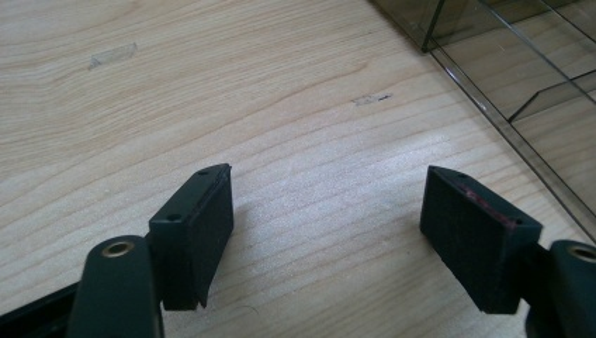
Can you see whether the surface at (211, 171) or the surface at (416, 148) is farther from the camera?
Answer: the surface at (416, 148)
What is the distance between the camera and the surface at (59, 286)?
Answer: approx. 9.5 cm
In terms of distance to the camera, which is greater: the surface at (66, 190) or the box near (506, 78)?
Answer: the box near (506, 78)
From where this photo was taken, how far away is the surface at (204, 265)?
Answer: approx. 7.1 cm
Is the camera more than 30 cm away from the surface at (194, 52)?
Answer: nope
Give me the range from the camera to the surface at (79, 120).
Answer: approx. 12.8 cm
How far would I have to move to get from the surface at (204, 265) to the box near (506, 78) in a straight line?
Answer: approx. 15.2 cm
